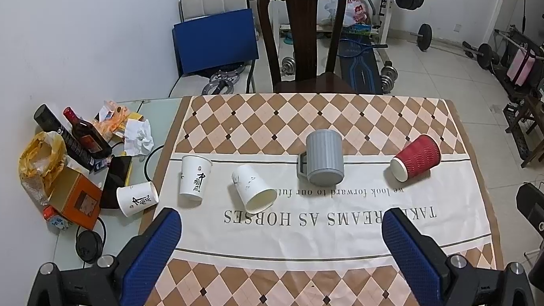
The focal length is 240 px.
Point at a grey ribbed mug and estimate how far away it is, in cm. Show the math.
Position in the image: (324, 157)
Endpoints: (320, 129), (320, 186)
Apparent span = 186 − 129 = 57 px
Actual span ≈ 12.4 cm
Distance from the camera = focal length × actual span ÷ apparent span = 240 × 12.4 ÷ 57 = 52.2 cm
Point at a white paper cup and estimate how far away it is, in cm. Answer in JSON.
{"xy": [252, 188], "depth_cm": 46.6}
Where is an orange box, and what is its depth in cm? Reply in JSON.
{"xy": [75, 196], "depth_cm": 41.4}
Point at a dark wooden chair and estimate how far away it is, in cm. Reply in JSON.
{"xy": [304, 35], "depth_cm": 108.0}
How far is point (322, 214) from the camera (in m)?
0.49
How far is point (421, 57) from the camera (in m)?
2.08
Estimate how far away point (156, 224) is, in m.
0.10
